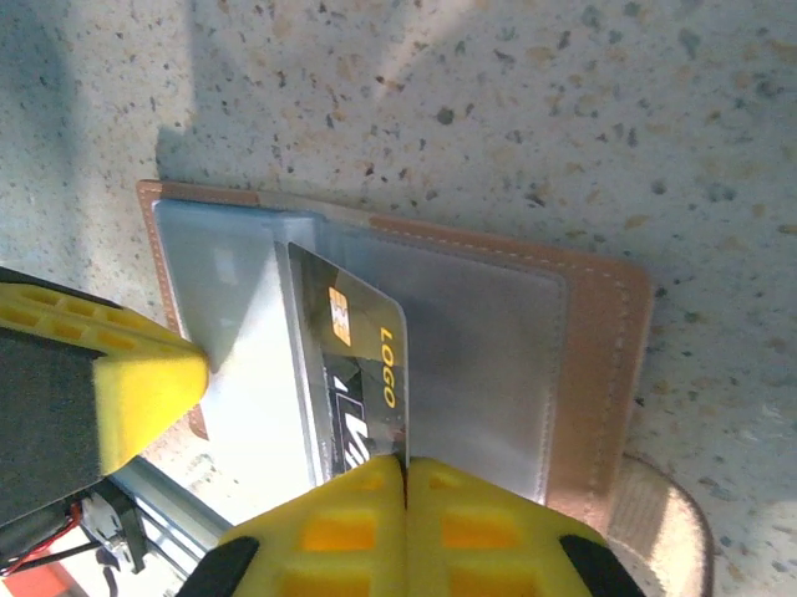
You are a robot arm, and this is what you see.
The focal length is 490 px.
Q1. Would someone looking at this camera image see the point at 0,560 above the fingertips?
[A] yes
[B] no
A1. B

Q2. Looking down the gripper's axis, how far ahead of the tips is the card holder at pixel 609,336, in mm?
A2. 12 mm.

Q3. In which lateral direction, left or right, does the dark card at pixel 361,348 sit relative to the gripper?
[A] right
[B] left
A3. B

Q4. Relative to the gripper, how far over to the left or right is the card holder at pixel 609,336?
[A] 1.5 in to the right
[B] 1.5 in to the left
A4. A

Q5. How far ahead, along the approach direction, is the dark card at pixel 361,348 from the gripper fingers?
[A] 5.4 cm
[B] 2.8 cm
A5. B

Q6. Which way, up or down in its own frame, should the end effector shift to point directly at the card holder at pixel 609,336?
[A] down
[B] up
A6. B

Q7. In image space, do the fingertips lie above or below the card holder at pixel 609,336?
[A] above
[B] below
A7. B

